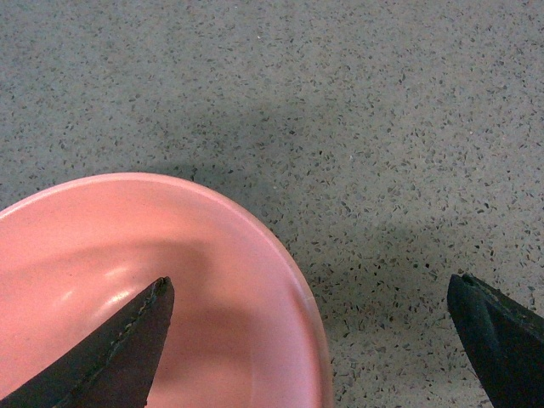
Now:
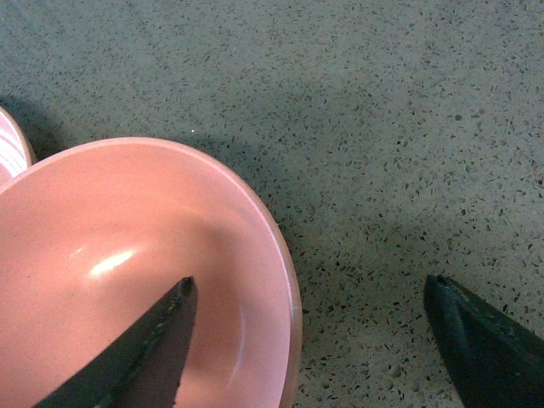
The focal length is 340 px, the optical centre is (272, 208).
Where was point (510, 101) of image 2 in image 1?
[159, 86]
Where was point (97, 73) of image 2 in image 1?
out of view
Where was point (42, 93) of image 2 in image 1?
out of view
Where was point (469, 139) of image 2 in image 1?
[123, 118]
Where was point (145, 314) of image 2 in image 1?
on the gripper
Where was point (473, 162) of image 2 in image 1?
[122, 135]
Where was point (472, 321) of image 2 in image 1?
on the gripper
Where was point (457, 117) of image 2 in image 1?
[119, 101]
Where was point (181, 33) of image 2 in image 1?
out of view
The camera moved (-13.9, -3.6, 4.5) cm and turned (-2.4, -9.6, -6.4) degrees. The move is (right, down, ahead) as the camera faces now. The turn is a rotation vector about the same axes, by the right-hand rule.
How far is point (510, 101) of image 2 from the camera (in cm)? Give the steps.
In image 1: (159, 86)
Lens distortion: small
With the camera's turn undone = (159, 86) rotated by (2.4, 9.6, 6.4) degrees = (233, 66)
Disparity in x = 233 - 510 = -277 px
Pixels from centre = 233 - 272 = -39 px
Depth = (focal length × move right - pixels from centre × move ahead) / disparity = (340 × (-13.9) - (-39) × 4.5) / (-277) = (-4726 - (-175.5)) / (-277) = -4550.5 / (-277) = 16.4 cm
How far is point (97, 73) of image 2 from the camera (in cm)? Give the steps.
In image 1: out of view, so can't triangulate
Estimated depth ≈ 22.0 cm
